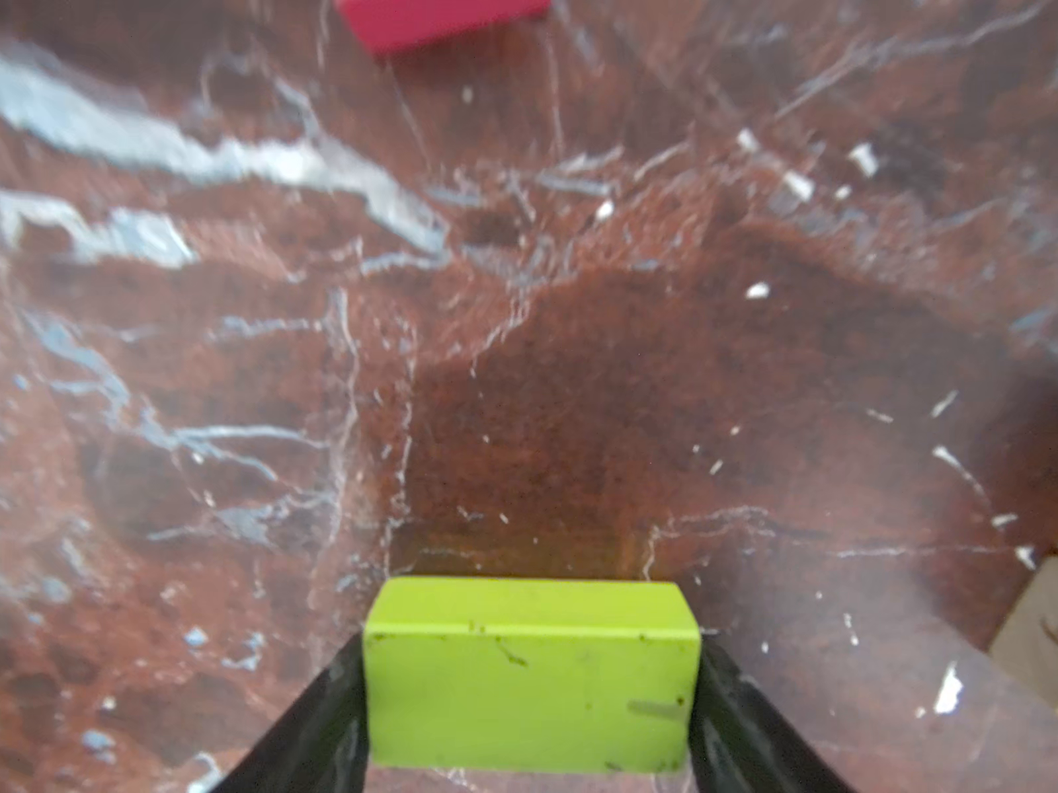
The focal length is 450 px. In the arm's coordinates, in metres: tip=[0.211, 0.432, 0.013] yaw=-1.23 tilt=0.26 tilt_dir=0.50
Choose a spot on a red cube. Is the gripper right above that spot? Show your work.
Red cube: pixel (393, 26)
Going straight down, the gripper lands at: (519, 655)
Gap right in the image ≈ -0.018 m
Gap up in the image ≈ 0.106 m
Image right, in the arm's axes = (cos(yaw), sin(yaw)) = (cos(-1.23), sin(-1.23)) = (0.334, -0.942)
Image up, in the arm's axes = (-sin(yaw), cos(yaw)) = (0.942, 0.334)
Move = gap right · image right + gap up · image up = -0.018 · (0.334, -0.942) + 0.106 · (0.942, 0.334) = (0.094, 0.052) m
New position = tip + move = (0.211, 0.432) + (0.094, 0.052) = (0.305, 0.484) m
Length of the move = √(0.094² + 0.052²) = 0.107 m
Lined up (within 0.02 m)? 0.107 ≥ 0.02, so no
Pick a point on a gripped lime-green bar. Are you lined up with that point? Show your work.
Gripped lime-green bar: pixel (521, 675)
Going straight down, the gripper lands at: (519, 655)
Gap right in the image ≈ 0.001 m
Gap up in the image ≈ 0.007 m (measured in the arm's xy plane; from this camera angle, the point appears below the landing spot)
Image right, in the arm's axes = (cos(yaw), sin(yaw)) = (cos(-1.23), sin(-1.23)) = (0.334, -0.942)
Image up, in the arm's axes = (-sin(yaw), cos(yaw)) = (0.942, 0.334)
Move = gap right · image right + gap up · image up = 0.001 · (0.334, -0.942) + 0.007 · (0.942, 0.334) = (0.007, 0.001) m
New position = tip + move = (0.211, 0.432) + (0.007, 0.001) = (0.218, 0.433) m
Length of the move = √(0.007² + 0.001²) = 0.007 m
Lined up (within 0.02 m)? 0.007 < 0.02, so yes
